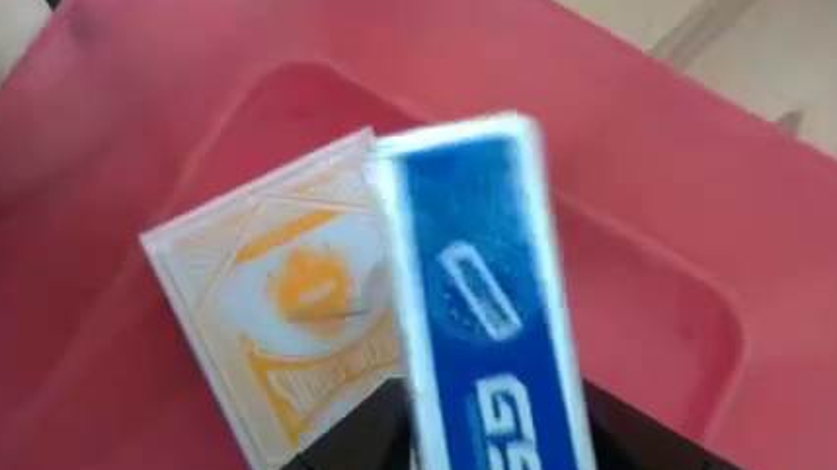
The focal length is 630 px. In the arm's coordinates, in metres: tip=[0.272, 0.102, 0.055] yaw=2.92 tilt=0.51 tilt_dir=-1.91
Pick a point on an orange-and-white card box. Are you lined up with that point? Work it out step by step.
Orange-and-white card box: at (287, 314)
Going straight down, the gripper lands at: (487, 401)
Gap right in the image ≈ -0.042 m
Gap up in the image ≈ 0.020 m
Image right, in the arm's axes = (cos(yaw), sin(yaw)) = (cos(2.92), sin(2.92)) = (-0.976, 0.220)
Image up, in the arm's axes = (-sin(yaw), cos(yaw)) = (-0.220, -0.976)
Move = gap right × image right + gap up × image up = -0.042 × (-0.976, 0.220) + 0.020 × (-0.220, -0.976) = (0.037, -0.029) m
New position = tip + move = (0.272, 0.102) + (0.037, -0.029) = (0.309, 0.073) m
Length of the move = √(0.037² + (-0.029)²) = 0.047 m
Lined up (within 0.02 m)? 0.047 ≥ 0.02, so no
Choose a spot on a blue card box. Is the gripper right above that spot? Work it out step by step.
Blue card box: at (486, 355)
Going straight down, the gripper lands at: (487, 401)
Gap right in the image ≈ -0.006 m
Gap up in the image ≈ 0.006 m
Image right, in the arm's axes = (cos(yaw), sin(yaw)) = (cos(2.92), sin(2.92)) = (-0.976, 0.220)
Image up, in the arm's axes = (-sin(yaw), cos(yaw)) = (-0.220, -0.976)
Move = gap right × image right + gap up × image up = -0.006 × (-0.976, 0.220) + 0.006 × (-0.220, -0.976) = (0.005, -0.007) m
New position = tip + move = (0.272, 0.102) + (0.005, -0.007) = (0.277, 0.095) m
Length of the move = √(0.005² + (-0.007)²) = 0.009 m
Lined up (within 0.02 m)? 0.009 < 0.02, so yes
